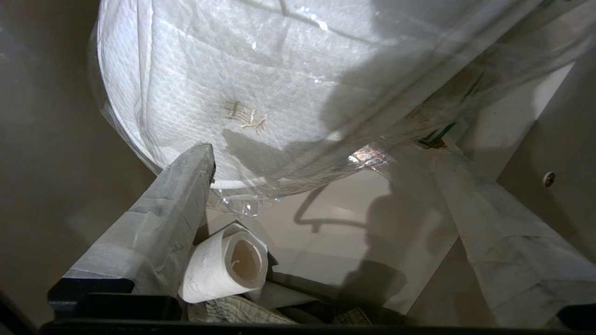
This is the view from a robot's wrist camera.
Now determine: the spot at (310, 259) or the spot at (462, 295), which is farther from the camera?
spot at (310, 259)
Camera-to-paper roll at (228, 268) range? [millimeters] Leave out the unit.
288
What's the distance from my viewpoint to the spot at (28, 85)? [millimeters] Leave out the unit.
141
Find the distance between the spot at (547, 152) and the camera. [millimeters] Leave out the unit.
160
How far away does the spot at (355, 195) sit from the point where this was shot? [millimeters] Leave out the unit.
246
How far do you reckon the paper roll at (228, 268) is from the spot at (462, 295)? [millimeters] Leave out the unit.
200
